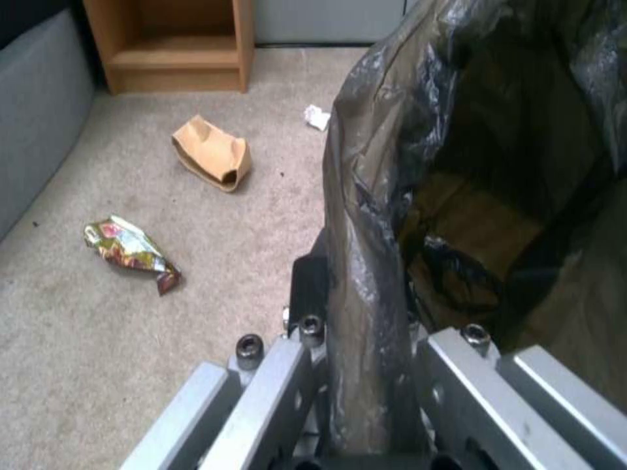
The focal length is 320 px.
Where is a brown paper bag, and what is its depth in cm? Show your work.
Location: (211, 153)
Edges: (177, 130), (247, 173)
Span in the image = √((247 − 177)² + (173 − 130)²) = 82 px
True span ≈ 18.0 cm
Distance = focal length × true span / span in the image = 320 × 18.0 / 82 = 70.2 cm
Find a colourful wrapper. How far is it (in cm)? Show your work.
Location: (131, 252)
Edges: (124, 268), (145, 233)
Span in the image = √((145 − 124)² + (268 − 233)²) = 41 px
True span ≈ 6.7 cm
Distance = focal length × true span / span in the image = 320 × 6.7 / 41 = 52.3 cm
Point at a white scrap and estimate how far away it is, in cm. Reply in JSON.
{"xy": [317, 117], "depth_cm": 83.3}
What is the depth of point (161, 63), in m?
0.915
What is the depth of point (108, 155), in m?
0.737
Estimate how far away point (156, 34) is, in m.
1.043
